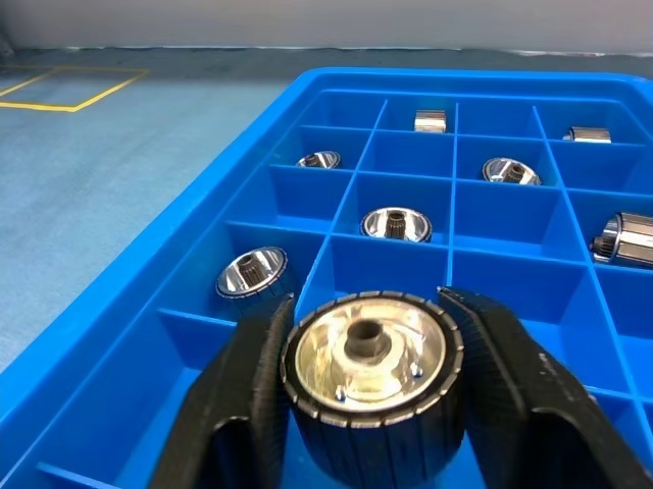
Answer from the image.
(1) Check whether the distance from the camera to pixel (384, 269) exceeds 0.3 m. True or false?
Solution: False.
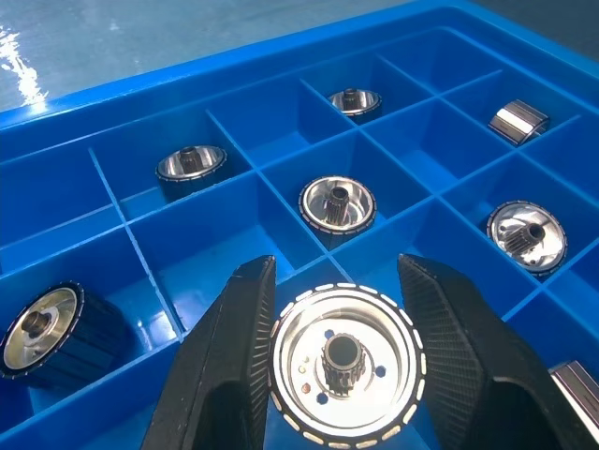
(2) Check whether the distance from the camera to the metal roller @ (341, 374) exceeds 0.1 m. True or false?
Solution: False.
